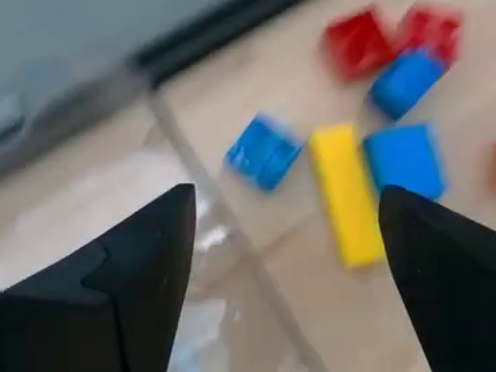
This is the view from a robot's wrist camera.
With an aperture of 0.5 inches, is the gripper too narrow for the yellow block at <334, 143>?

Yes

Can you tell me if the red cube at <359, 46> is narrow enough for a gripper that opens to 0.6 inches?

No

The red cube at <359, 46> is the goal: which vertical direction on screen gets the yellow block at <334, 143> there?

Up

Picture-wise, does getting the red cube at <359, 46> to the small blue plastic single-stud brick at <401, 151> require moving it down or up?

Down

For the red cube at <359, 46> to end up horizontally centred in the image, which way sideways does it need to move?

Left

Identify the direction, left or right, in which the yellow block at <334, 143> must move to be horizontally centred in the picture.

Left

